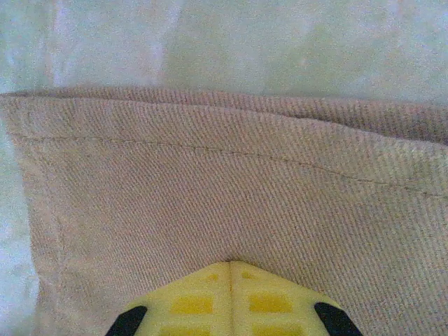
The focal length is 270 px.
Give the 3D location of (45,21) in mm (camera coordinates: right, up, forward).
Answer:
(-58, 48, 87)

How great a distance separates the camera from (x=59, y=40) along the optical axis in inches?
3.45

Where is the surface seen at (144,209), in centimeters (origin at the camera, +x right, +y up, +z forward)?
(-2.8, -1.4, 9.3)

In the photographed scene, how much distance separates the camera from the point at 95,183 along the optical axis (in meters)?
0.097

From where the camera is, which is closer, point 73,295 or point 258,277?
point 258,277

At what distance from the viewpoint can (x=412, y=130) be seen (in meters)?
0.065

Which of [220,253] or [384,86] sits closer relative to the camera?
[384,86]

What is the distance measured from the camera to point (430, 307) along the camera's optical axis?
73mm

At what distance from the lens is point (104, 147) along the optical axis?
9.2 cm

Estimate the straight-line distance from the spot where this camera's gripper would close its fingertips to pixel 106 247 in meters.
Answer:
0.048

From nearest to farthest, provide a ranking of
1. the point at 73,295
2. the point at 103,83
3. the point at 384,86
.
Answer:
1. the point at 384,86
2. the point at 103,83
3. the point at 73,295

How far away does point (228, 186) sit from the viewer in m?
0.082

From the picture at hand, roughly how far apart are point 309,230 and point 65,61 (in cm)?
9.4

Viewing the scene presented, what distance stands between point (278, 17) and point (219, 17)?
0.016 m

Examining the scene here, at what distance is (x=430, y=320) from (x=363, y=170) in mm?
46

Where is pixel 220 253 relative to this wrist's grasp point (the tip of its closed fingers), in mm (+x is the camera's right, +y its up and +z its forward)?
(-3, 9, -5)

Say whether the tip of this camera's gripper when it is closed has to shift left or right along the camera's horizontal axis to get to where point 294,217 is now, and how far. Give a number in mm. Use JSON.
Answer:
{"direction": "right", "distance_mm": 18}

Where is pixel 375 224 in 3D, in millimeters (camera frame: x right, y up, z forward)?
(40, -15, 73)

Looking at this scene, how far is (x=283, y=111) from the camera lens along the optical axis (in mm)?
72

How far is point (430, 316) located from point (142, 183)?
0.303 ft

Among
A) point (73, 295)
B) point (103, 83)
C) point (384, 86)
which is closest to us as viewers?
point (384, 86)

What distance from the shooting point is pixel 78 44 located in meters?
0.086

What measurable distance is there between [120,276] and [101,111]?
0.203ft

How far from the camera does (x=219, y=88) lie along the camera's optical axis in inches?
3.01

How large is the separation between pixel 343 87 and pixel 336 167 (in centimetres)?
2.0

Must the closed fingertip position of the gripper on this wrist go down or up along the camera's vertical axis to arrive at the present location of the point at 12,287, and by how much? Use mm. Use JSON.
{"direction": "down", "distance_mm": 21}

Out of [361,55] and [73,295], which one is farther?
[73,295]
